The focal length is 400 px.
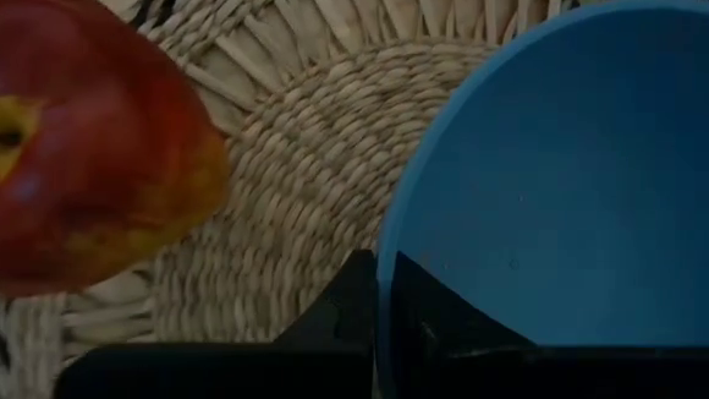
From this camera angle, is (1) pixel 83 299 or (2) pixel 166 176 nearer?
(2) pixel 166 176

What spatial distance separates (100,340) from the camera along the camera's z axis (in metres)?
0.154

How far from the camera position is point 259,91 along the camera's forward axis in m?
0.167

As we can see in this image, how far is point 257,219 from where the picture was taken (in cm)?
16.6

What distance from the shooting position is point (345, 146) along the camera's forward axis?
6.84 inches

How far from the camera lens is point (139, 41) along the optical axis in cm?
9.6

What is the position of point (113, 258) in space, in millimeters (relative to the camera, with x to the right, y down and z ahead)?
(-59, 14, 94)

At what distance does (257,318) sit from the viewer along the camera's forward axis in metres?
0.165

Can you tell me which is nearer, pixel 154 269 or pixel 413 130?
pixel 154 269

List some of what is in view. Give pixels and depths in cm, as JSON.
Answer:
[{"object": "apple", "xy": [75, 141], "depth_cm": 8.0}]

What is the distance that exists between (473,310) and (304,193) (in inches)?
4.35

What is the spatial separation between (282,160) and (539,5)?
14.7 centimetres

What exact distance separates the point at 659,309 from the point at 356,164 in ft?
0.417

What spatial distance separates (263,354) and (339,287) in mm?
45

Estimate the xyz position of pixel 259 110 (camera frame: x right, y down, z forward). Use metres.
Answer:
(-0.040, -0.037, 0.166)

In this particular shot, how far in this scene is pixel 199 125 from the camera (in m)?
0.103

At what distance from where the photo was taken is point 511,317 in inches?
5.50
